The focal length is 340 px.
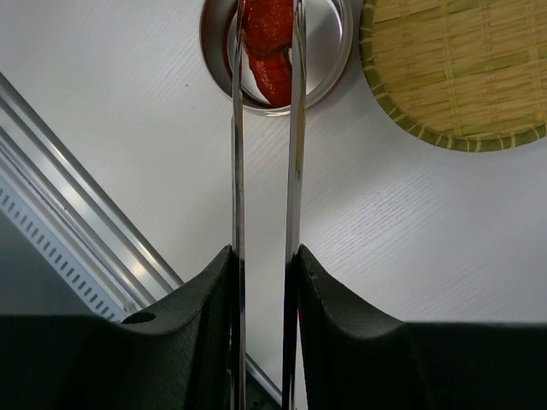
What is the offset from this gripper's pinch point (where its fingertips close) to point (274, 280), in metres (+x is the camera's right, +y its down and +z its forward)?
(0.005, 0.055, 0.197)

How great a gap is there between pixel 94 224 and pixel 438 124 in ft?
1.213

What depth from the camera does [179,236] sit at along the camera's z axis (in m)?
0.362

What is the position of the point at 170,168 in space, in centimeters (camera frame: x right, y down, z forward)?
(-10.6, -4.0, 34.5)

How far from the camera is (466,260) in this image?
0.292 meters

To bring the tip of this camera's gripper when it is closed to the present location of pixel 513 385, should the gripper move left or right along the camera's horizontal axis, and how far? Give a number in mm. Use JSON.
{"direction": "right", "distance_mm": 26}

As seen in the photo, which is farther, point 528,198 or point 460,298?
point 460,298

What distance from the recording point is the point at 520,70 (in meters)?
0.240

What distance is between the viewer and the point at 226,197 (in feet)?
1.104

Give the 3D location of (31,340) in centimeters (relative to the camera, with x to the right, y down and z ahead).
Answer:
(-2.4, 1.3, 3.3)

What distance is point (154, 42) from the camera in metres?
0.316

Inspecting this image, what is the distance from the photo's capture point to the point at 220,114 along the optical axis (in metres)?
0.317

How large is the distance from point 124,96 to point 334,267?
0.272 metres

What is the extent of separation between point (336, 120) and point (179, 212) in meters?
0.185

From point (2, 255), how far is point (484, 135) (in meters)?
0.562

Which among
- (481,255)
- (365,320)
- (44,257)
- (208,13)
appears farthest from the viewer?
(44,257)

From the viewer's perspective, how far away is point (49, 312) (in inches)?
17.32

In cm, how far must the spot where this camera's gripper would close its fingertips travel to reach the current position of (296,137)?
17.3

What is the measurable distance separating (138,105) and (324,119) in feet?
0.615

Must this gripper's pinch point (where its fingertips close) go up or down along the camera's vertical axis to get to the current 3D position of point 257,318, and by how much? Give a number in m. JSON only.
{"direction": "down", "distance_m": 0.100}

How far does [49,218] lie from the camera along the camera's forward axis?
0.402 meters

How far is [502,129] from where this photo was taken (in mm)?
246

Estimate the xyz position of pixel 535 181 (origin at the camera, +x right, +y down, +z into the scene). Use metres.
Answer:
(0.208, -0.021, 0.263)

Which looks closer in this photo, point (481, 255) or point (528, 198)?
point (528, 198)

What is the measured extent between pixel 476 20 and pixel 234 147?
8.43 inches

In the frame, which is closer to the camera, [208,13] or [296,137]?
[208,13]

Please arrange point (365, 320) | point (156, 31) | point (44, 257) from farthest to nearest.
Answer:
point (44, 257) > point (156, 31) > point (365, 320)
